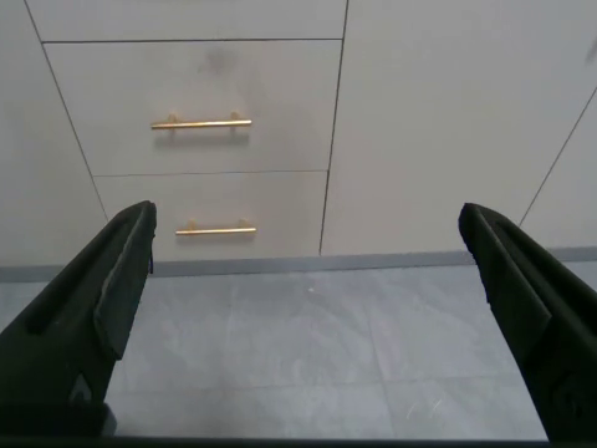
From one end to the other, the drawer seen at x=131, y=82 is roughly 0.416 metres.
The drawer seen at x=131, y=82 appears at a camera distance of 0.606 metres.
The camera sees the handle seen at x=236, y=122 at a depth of 0.658 metres.
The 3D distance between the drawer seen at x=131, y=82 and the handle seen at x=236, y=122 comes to 0.168 metres.
